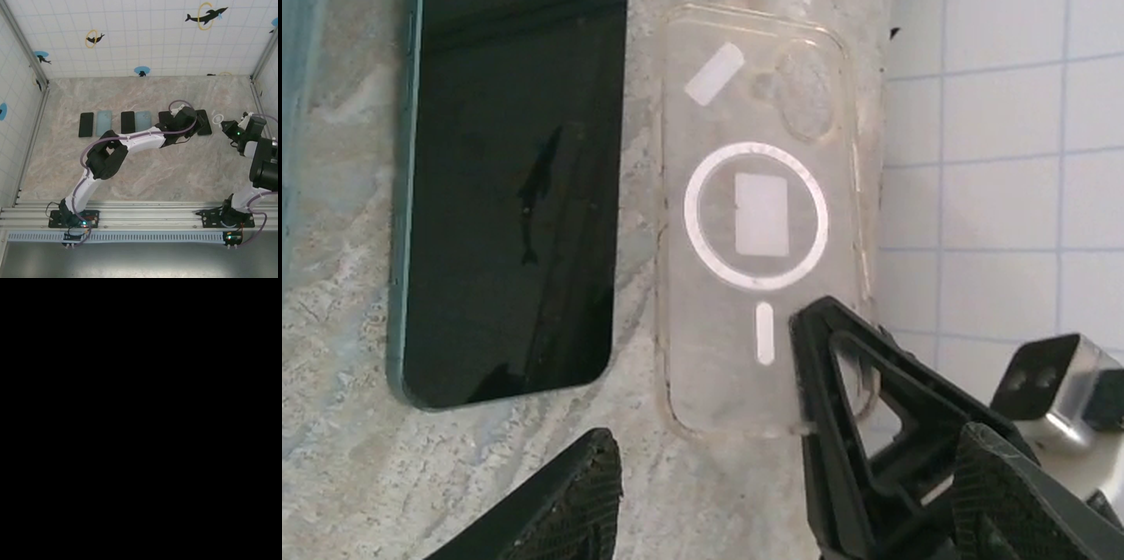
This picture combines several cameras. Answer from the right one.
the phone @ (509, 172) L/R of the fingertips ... left
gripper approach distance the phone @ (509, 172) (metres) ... 0.098
